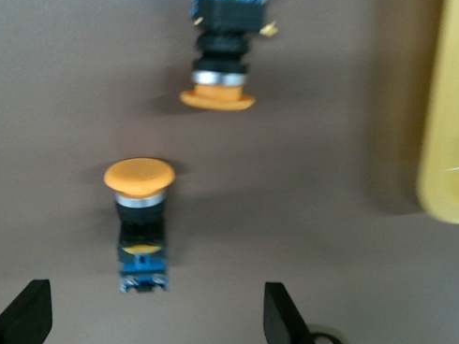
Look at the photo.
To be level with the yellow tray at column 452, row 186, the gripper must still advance 6.6 centimetres.
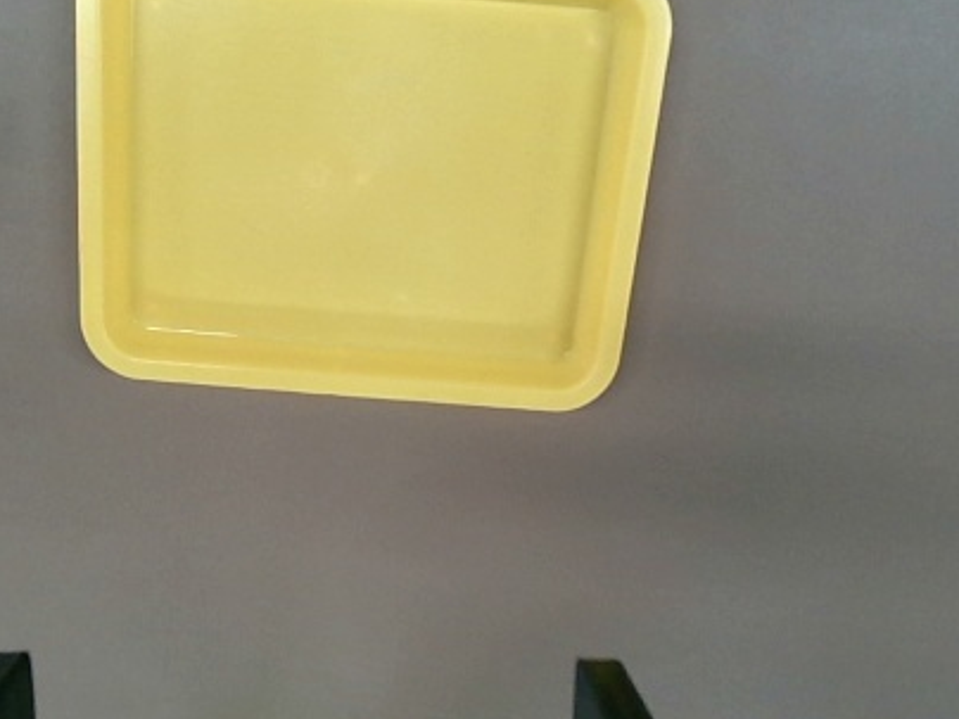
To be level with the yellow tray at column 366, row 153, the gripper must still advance 41.3 centimetres.
